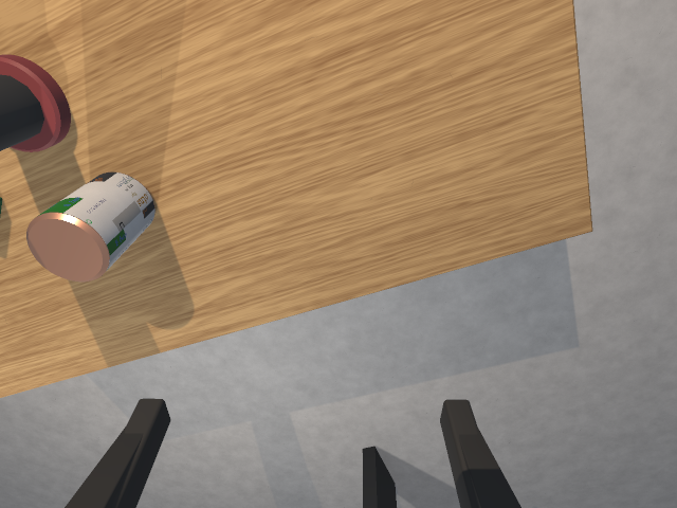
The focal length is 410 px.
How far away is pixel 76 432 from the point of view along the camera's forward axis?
1.702 m

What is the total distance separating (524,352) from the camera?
1.375 metres

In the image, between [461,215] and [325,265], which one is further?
[325,265]

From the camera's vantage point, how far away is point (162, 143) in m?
0.435

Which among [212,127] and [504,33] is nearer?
[504,33]

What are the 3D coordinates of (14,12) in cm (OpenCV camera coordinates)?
(-29.5, -22.0, 37.7)

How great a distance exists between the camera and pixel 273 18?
371 millimetres

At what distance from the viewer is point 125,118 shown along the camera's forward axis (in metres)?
0.422

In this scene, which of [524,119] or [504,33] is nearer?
[504,33]

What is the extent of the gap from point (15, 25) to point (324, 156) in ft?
1.011

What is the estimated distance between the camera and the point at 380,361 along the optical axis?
55.99 inches

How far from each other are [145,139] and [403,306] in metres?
0.994

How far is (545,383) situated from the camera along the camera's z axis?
1.445 meters

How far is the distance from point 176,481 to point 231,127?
194.2 cm

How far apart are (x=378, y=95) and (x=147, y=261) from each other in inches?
13.37

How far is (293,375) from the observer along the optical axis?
4.839 ft

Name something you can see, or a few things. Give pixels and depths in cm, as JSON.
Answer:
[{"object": "can", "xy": [91, 227], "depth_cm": 36.9}]

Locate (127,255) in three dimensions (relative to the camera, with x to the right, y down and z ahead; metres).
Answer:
(-0.260, 0.002, 0.510)
